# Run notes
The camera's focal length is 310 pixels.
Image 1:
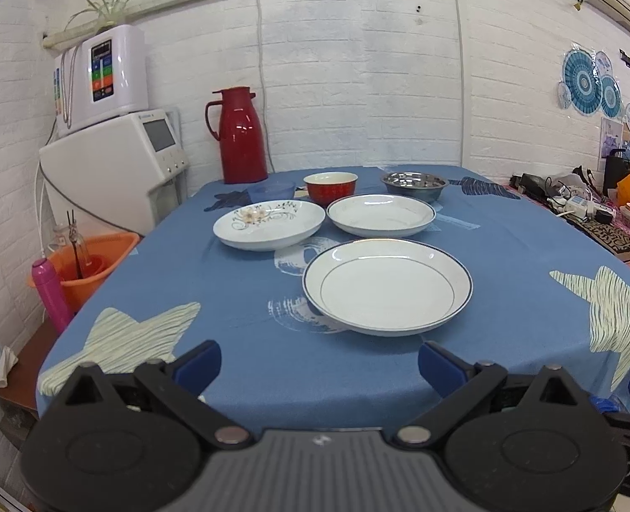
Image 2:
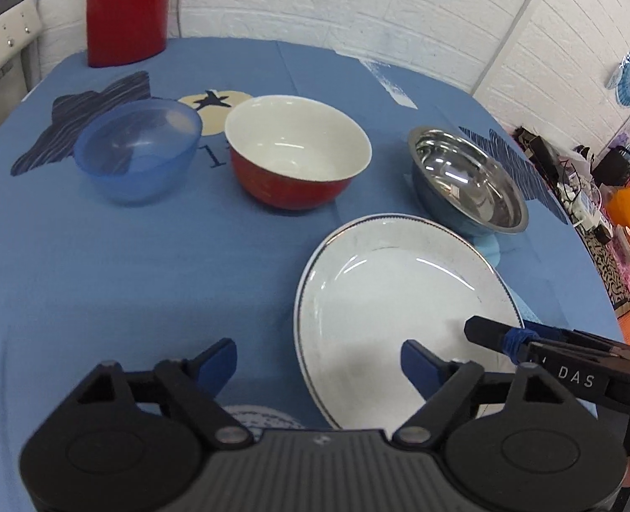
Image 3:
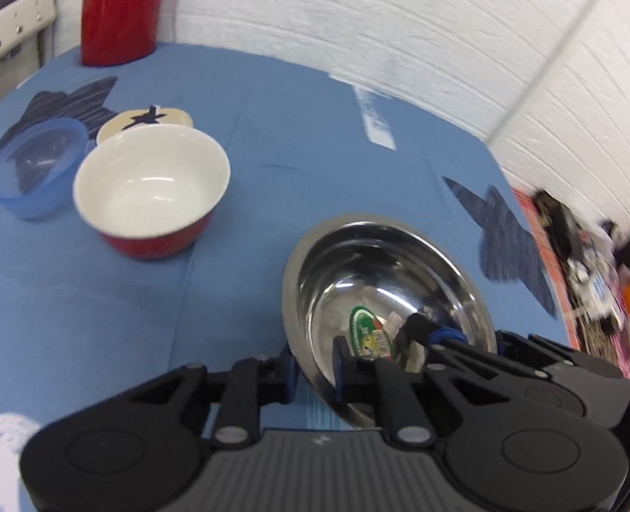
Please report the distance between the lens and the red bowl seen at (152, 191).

~8.6 inches

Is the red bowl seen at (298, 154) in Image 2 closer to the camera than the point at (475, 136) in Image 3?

Yes

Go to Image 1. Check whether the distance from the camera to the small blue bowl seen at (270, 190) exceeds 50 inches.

No

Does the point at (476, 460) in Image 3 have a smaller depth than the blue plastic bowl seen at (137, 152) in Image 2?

Yes

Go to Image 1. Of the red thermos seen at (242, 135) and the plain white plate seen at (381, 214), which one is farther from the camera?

The red thermos

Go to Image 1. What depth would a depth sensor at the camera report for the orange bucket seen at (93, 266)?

~28.6 inches

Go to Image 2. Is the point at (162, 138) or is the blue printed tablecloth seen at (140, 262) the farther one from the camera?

The point at (162, 138)

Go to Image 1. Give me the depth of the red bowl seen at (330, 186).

~22.8 inches

